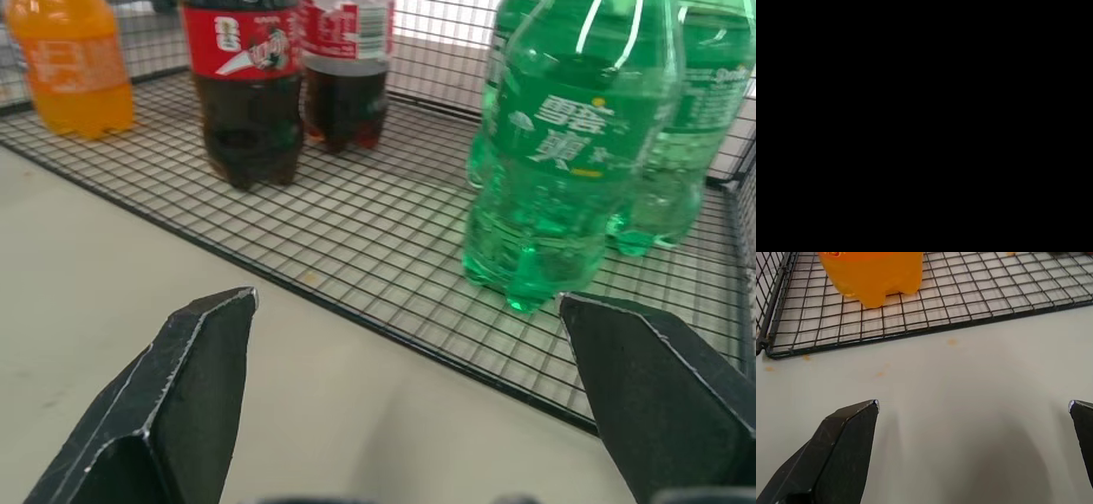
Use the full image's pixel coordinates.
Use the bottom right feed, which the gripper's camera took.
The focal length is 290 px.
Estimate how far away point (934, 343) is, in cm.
16.2
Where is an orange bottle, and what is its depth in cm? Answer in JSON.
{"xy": [871, 255], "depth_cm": 15.7}
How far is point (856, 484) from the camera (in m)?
0.08
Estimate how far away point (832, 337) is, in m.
0.17
